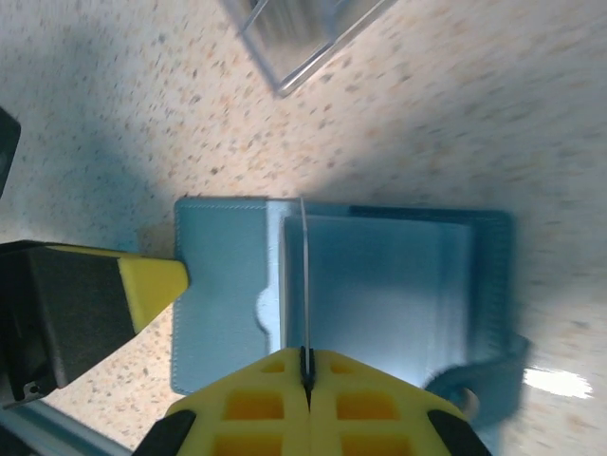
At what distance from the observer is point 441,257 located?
0.445ft

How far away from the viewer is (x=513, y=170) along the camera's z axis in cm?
12.4

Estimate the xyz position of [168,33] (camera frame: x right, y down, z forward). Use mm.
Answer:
(-69, -100, 187)

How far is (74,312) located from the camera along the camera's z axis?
0.151 meters

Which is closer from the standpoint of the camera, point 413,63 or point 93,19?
point 413,63

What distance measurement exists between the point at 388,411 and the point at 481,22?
0.408 feet

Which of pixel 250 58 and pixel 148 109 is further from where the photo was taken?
pixel 148 109

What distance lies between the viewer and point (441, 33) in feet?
0.422

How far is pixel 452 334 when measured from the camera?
0.453 feet

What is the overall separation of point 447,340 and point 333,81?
11.0cm

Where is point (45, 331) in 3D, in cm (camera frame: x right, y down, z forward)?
(-10.4, 4.0, 14.7)

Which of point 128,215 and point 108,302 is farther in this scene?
point 128,215

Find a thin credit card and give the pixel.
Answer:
[302, 277]

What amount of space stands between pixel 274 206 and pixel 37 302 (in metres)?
0.103

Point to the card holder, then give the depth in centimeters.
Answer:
[379, 285], 14.5 centimeters

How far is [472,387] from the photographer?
0.431 ft

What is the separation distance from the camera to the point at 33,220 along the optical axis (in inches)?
10.62

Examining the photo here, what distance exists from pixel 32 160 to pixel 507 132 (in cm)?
29.5

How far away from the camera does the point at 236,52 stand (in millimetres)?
169
